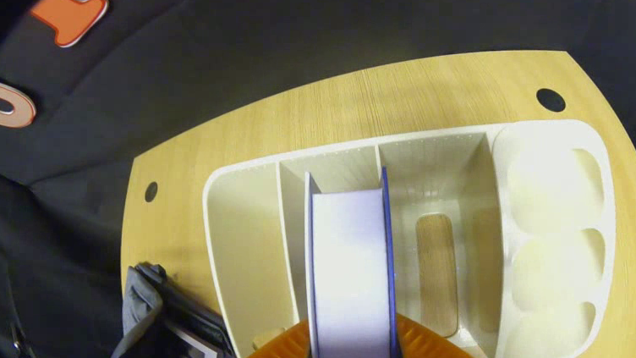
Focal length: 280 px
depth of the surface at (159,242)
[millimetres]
501
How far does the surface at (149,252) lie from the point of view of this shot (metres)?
0.508
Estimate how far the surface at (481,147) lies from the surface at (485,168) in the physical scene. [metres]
0.018
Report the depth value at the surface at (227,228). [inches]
9.8
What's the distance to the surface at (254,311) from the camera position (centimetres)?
25.7
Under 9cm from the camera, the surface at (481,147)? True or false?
false
